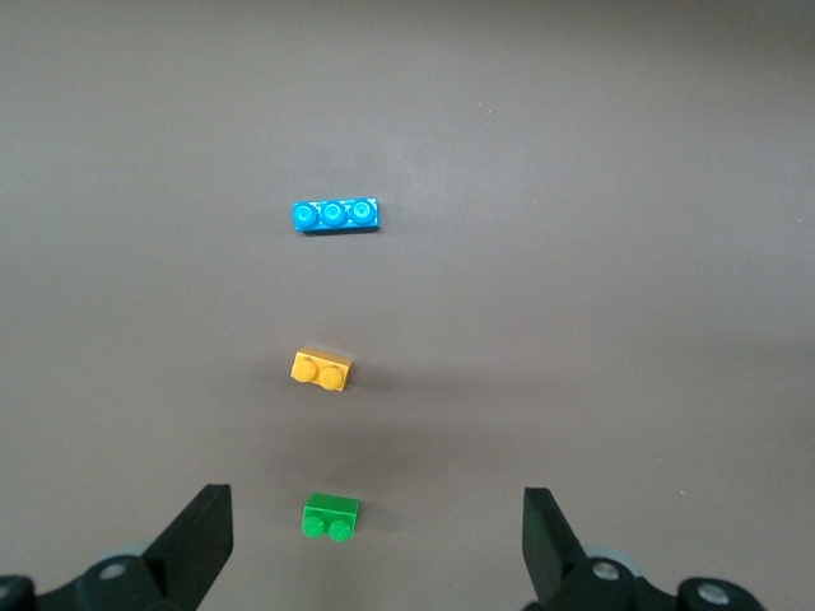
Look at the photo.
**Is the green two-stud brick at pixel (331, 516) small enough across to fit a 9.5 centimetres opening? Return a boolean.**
true

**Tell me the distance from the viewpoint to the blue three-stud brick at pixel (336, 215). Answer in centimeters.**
54.1

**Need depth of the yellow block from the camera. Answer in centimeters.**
56.5

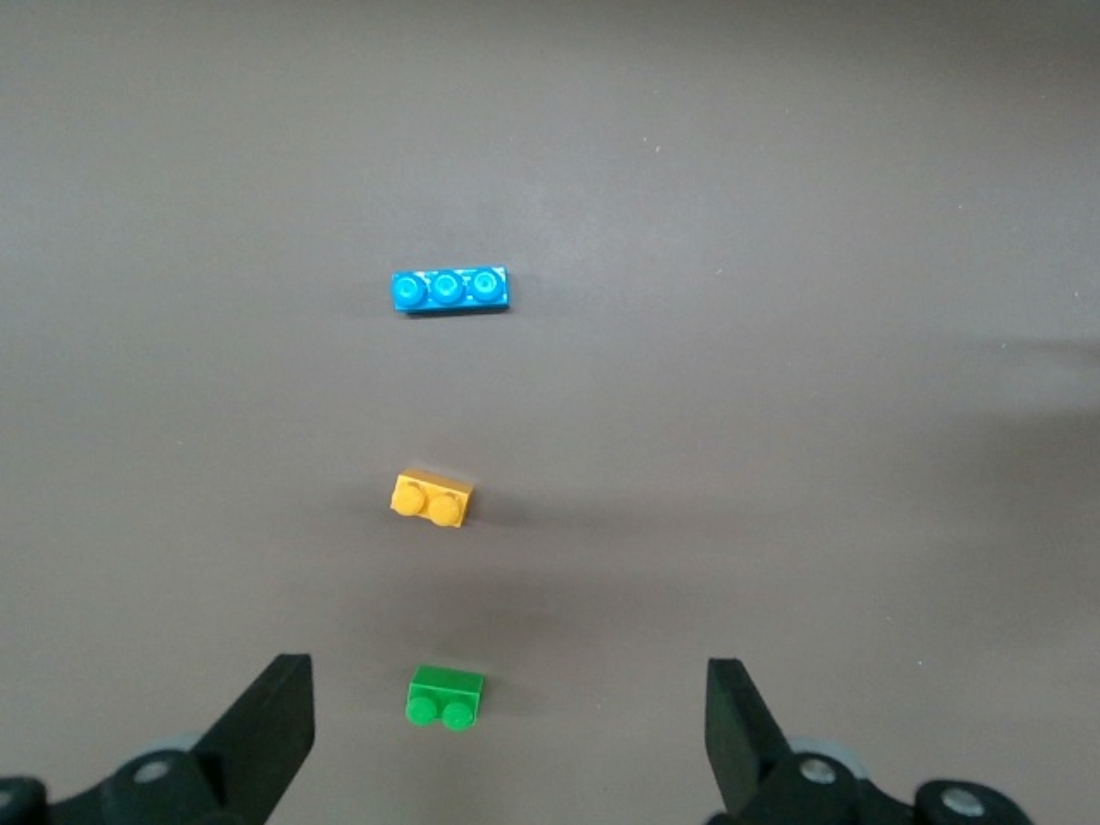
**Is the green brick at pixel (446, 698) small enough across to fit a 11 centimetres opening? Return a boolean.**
true

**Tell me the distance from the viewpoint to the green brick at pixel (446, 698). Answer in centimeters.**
58.4

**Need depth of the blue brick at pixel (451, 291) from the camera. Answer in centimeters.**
54.0

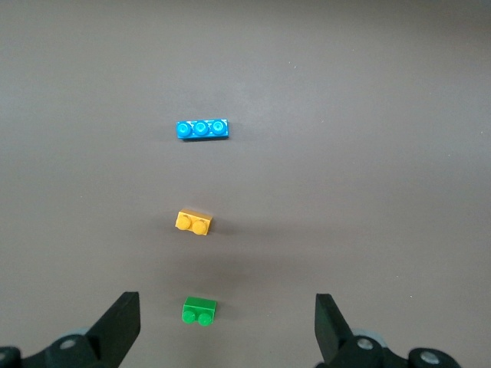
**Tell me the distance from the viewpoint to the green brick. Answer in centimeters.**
58.5

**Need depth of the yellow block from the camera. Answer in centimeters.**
56.1

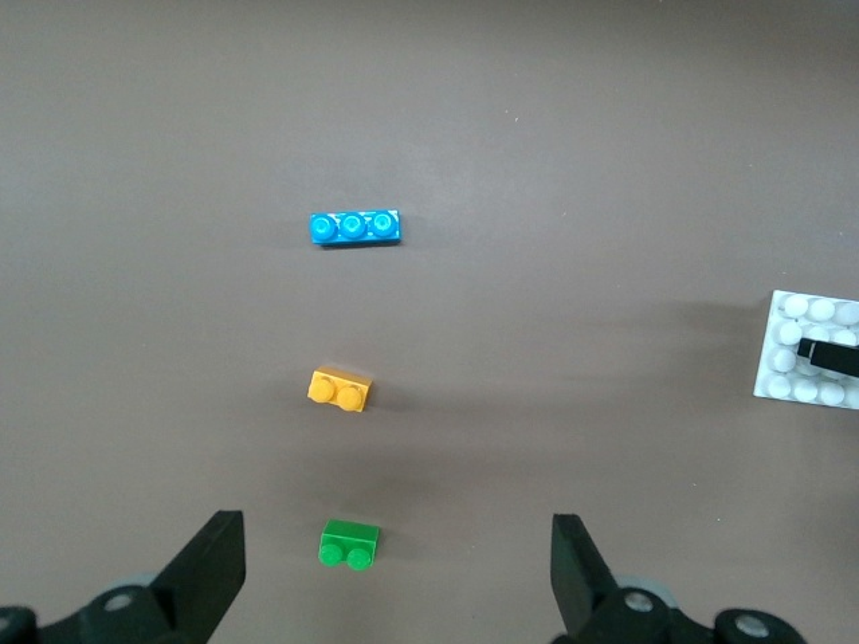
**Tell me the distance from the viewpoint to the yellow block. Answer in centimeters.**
56.6

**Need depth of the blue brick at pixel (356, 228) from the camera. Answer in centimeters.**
54.3

